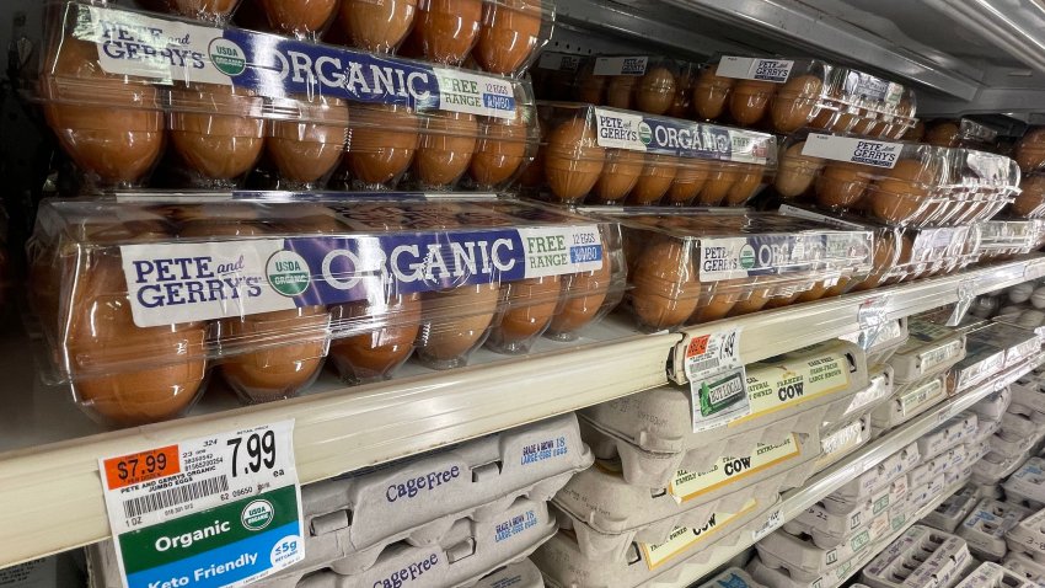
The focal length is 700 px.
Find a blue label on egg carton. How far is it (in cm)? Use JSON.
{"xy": [338, 270], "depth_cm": 31.4}
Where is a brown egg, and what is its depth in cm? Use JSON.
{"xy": [129, 353], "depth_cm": 27.1}
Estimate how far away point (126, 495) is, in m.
0.263
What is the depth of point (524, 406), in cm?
38.2
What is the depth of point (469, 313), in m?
0.366
